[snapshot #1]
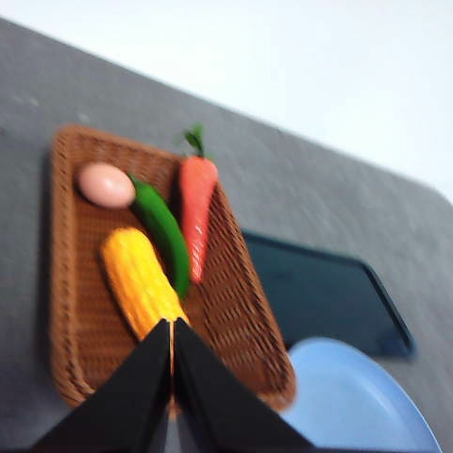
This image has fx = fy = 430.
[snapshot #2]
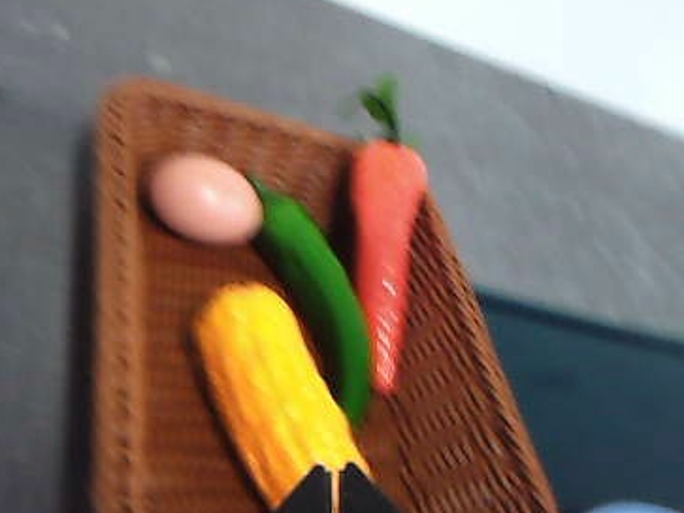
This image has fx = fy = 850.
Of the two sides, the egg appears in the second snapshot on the left.
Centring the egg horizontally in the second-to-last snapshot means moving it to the right.
